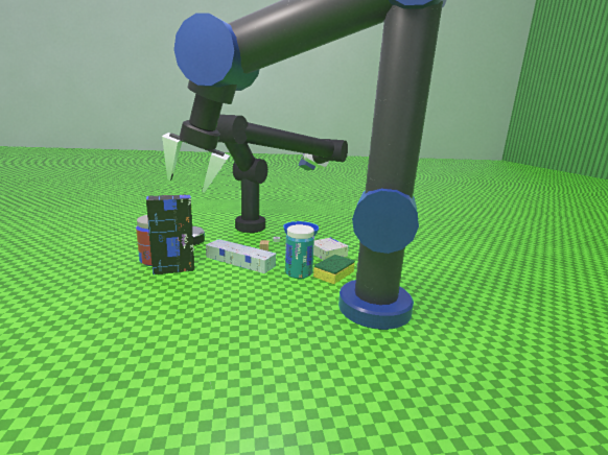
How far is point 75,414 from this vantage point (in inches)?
16.71

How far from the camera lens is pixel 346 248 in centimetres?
93.3

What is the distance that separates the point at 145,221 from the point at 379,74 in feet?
1.95

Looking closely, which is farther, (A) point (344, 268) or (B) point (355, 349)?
(A) point (344, 268)

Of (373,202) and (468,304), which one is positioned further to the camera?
(468,304)

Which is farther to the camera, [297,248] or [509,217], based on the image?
[509,217]

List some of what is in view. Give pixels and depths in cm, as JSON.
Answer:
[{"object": "jar", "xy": [299, 252], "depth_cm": 77.4}, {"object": "box", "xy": [241, 256], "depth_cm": 83.5}]

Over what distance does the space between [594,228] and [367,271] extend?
1224 mm

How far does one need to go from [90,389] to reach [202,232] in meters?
0.55

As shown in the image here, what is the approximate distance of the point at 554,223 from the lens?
136.2 cm

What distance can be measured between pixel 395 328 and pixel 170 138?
54.8 centimetres

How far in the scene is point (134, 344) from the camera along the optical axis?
0.55 m

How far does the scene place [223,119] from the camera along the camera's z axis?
90.7 cm

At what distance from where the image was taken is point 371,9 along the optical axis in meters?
0.51

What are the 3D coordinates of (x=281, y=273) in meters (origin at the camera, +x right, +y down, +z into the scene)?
(-0.053, 0.110, 0.822)

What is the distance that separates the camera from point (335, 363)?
53.4cm

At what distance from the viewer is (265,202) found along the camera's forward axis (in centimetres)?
146.2

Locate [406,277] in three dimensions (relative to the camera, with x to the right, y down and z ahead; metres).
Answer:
(0.248, 0.120, 0.838)
